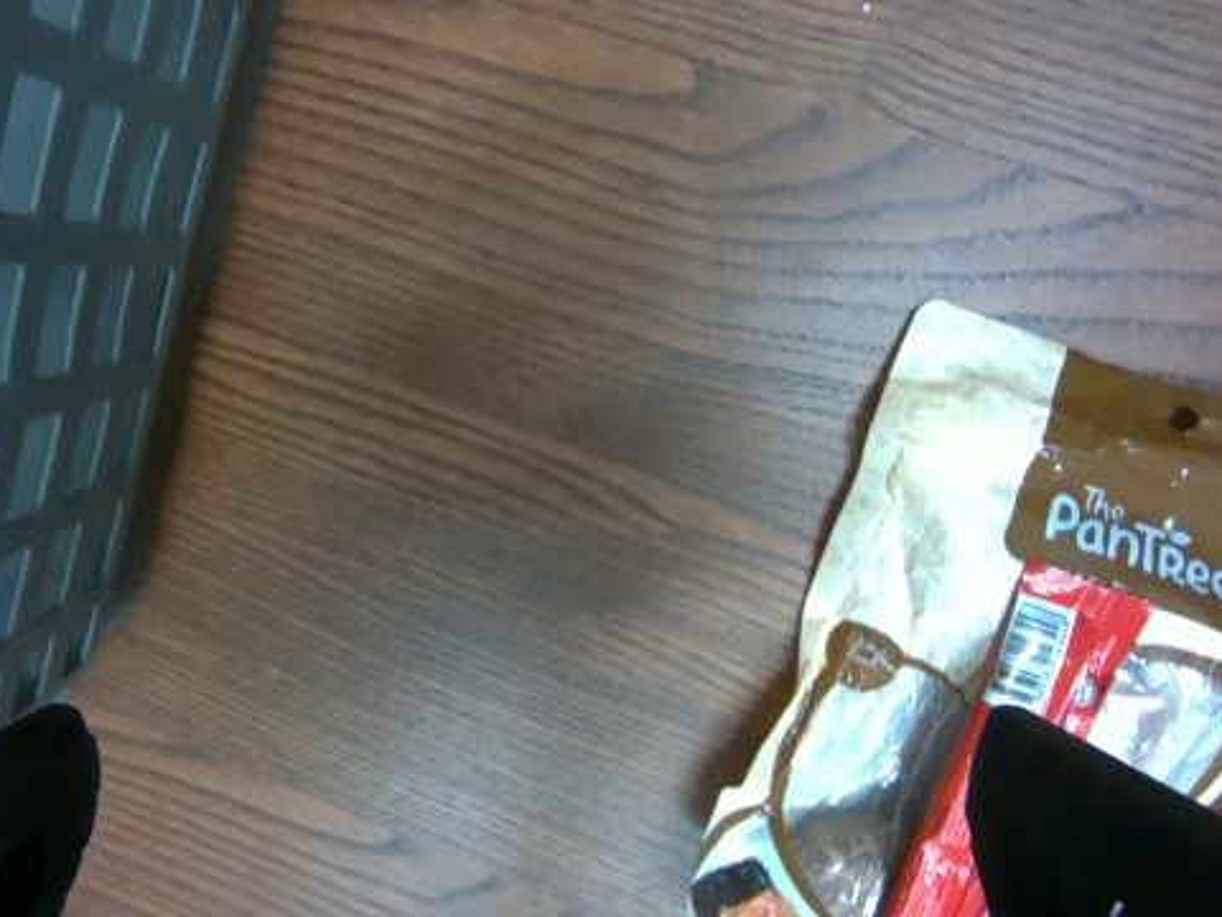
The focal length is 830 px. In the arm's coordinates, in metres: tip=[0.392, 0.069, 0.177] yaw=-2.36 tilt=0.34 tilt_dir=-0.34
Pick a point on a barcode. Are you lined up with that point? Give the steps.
Barcode: at (1039, 622)
Where the gripper would land: (602, 483)
Offset right in the image ≈ 0.124 m
Offset up in the image ≈ -0.029 m
Image right, in the arm's axes = (cos(yaw), sin(yaw)) = (cos(-2.36), sin(-2.36)) = (-0.710, -0.704)
Image up, in the arm's axes = (-sin(yaw), cos(yaw)) = (0.704, -0.710)
Move = offset right × image right + offset up × image up = 0.124 × (-0.710, -0.704) + (-0.029) × (0.704, -0.710) = (-0.108, -0.067) m
Target = tip + move = (0.392, 0.069) + (-0.108, -0.067) = (0.284, 0.002) m
Length of the move = √((-0.108)² + (-0.067)²) = 0.127 m
Lined up (within 0.02 m)? 0.127 ≥ 0.02, so no
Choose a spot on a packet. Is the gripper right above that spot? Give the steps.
Packet: at (1073, 480)
Where the gripper would land: (602, 483)
Offset right in the image ≈ 0.134 m
Offset up in the image ≈ 0.010 m
Image right, in the arm's axes = (cos(yaw), sin(yaw)) = (cos(-2.36), sin(-2.36)) = (-0.710, -0.704)
Image up, in the arm's axes = (-sin(yaw), cos(yaw)) = (0.704, -0.710)
Move = offset right × image right + offset up × image up = 0.134 × (-0.710, -0.704) + 0.010 × (0.704, -0.710) = (-0.088, -0.101) m
Target = tip + move = (0.392, 0.069) + (-0.088, -0.101) = (0.304, -0.032) m
Length of the move = √((-0.088)² + (-0.101)²) = 0.134 m
Lined up (within 0.02 m)? 0.134 ≥ 0.02, so no
